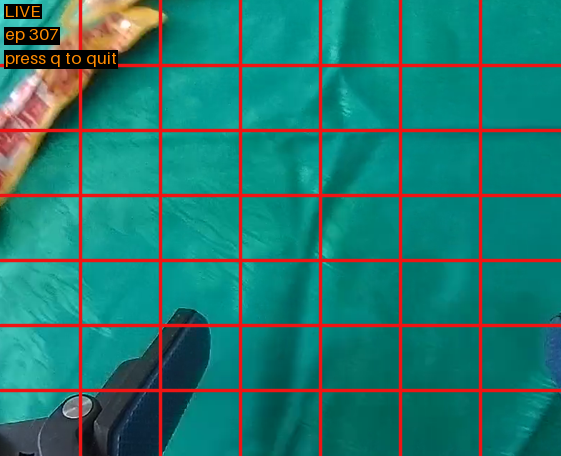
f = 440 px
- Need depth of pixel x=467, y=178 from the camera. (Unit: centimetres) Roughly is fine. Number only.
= 13
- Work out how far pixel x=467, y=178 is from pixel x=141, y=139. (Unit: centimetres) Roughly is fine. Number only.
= 13
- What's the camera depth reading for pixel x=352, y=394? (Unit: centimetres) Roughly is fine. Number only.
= 12
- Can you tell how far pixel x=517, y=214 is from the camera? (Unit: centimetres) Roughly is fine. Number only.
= 12
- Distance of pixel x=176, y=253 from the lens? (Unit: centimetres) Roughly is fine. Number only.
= 15
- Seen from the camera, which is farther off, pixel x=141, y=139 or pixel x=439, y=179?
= pixel x=141, y=139
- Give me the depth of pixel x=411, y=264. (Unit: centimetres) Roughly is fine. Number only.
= 13
